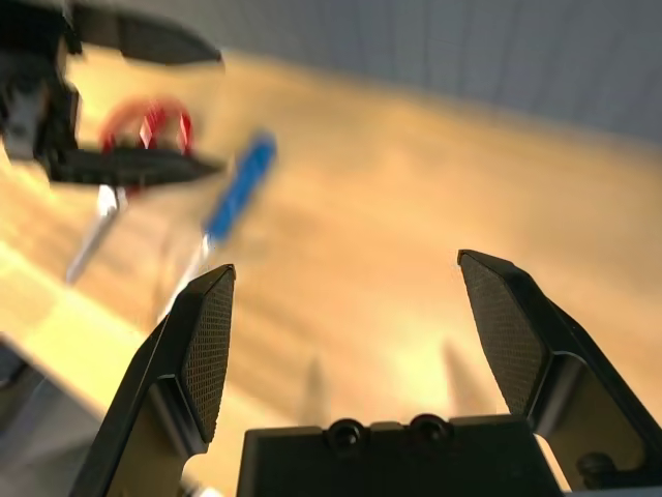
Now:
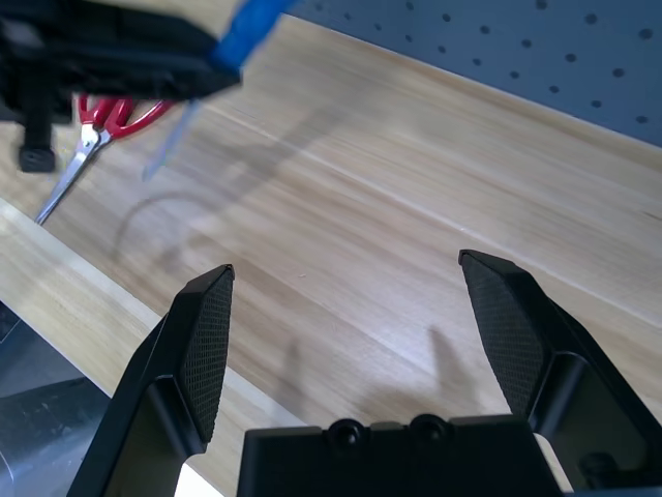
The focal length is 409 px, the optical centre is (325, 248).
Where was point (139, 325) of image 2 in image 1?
hidden
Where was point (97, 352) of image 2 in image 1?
hidden
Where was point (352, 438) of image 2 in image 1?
on the gripper
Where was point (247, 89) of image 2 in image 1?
hidden
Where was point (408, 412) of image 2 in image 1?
hidden
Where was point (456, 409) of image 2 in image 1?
hidden
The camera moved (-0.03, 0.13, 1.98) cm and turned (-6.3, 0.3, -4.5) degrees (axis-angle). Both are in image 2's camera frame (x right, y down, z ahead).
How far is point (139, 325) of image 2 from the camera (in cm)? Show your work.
Match in image 1: hidden, so can't triangulate
Estimated depth: about 25.5 cm
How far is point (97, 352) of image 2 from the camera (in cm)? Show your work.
Match in image 1: hidden, so can't triangulate
Estimated depth: about 25.1 cm
